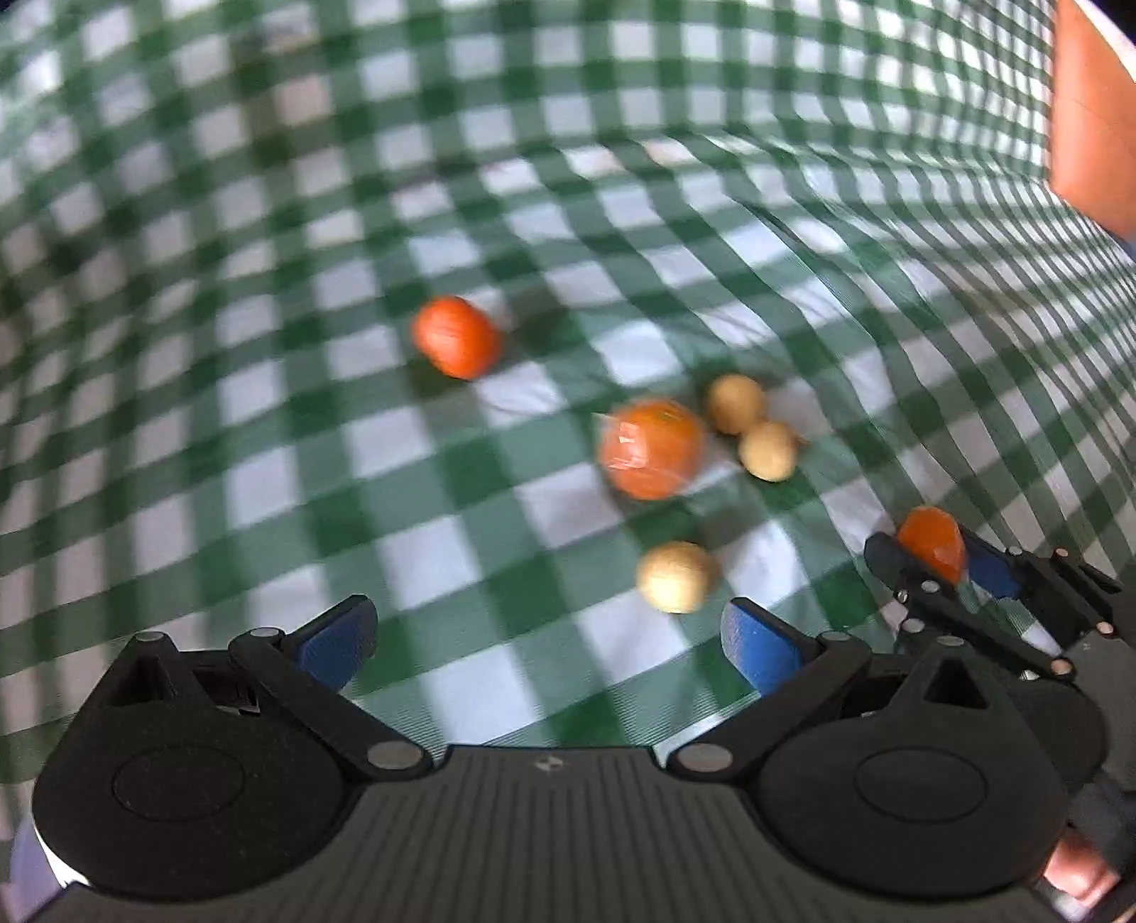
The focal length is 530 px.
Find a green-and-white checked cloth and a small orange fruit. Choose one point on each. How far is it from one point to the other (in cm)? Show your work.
Green-and-white checked cloth: at (441, 512), depth ≈ 20.3 cm
Small orange fruit: at (459, 338), depth ≈ 21.2 cm
Gap in the image plane ≈ 7.1 cm
Depth gap = 21.2 − 20.3 = 0.9 cm
Straight-line distance = √(gap in the image plane² + depth gap²) = √(7.1² + 0.9²) = 7.2 cm
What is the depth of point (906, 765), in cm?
4.8
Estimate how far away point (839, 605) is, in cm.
18.5
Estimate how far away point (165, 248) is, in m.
0.27
